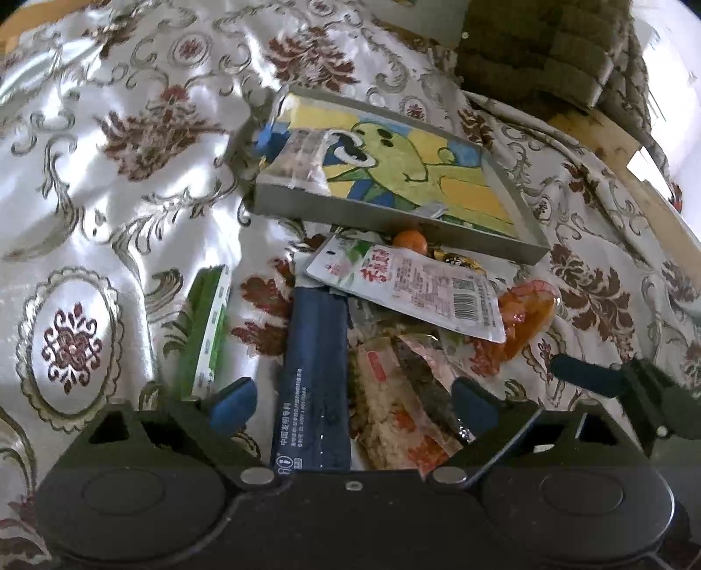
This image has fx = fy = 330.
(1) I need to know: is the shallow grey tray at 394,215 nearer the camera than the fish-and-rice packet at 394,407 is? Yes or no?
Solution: no
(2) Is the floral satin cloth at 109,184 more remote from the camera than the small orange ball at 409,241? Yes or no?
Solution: no
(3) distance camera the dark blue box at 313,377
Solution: 18.4 cm
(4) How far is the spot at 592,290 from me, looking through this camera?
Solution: 37.6 cm
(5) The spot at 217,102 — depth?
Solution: 34.1 cm
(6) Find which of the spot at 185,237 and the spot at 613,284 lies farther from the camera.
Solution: the spot at 613,284
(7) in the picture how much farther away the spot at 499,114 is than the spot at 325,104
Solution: 19.2 cm
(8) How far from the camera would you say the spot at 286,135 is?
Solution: 31.3 cm
